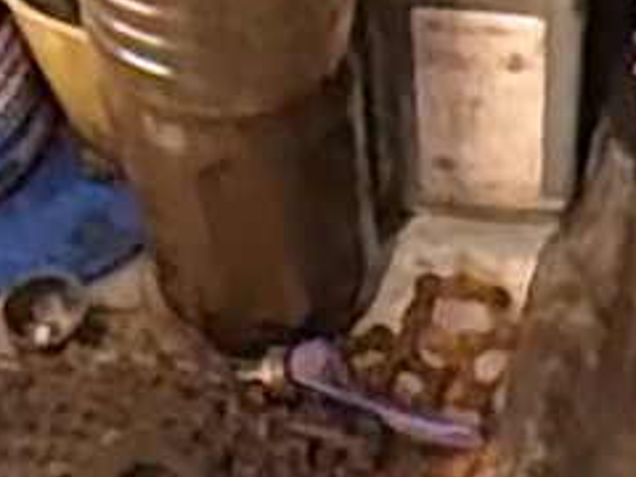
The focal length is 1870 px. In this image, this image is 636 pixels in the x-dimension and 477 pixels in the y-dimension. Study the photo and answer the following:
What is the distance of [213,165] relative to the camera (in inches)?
21.03

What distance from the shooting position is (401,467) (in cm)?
61.1

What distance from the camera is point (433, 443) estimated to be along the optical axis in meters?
0.613

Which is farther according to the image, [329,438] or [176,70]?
[329,438]

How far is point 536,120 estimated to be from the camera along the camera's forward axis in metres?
0.604

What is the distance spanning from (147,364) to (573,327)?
143mm

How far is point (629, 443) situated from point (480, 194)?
0.331 feet

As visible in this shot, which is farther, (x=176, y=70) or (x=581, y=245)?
(x=581, y=245)

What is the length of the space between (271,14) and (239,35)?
0.010m

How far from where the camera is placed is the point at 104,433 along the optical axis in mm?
563

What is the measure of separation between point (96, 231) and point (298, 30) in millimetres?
191

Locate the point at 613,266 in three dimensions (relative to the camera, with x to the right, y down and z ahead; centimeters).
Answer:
(10.1, 1.0, 63.6)

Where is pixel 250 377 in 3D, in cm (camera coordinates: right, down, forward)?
(-2.2, 4.5, 61.3)

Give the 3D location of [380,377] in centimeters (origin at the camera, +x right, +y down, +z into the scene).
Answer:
(2.1, 4.7, 63.0)

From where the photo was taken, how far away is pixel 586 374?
2.043 ft

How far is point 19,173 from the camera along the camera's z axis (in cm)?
67.6

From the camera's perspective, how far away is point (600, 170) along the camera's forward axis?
25.54 inches

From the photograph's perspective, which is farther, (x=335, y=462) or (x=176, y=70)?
(x=335, y=462)

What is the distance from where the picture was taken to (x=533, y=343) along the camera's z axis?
24.79 inches

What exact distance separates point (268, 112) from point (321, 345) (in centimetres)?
12.1
